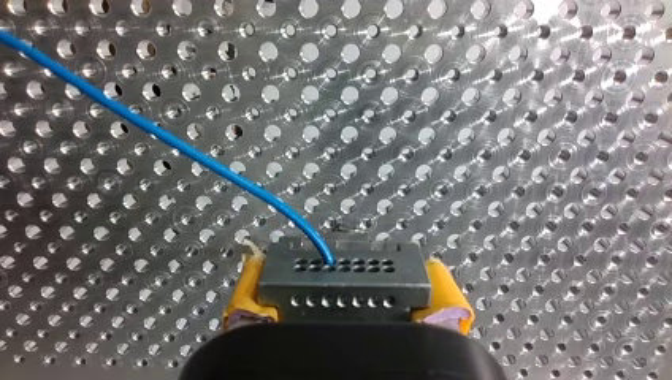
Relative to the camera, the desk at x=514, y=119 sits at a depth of 24.1 cm.
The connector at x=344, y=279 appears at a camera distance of 11.2 cm.
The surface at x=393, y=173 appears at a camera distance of 25.3 cm.
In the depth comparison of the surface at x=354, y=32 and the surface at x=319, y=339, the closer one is the surface at x=319, y=339.
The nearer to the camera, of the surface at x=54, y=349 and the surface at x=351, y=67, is the surface at x=351, y=67.
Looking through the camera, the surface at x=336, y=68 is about 23.5 cm away.
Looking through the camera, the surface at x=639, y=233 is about 26.1 cm away.
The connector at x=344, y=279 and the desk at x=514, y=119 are 16.7 cm apart.
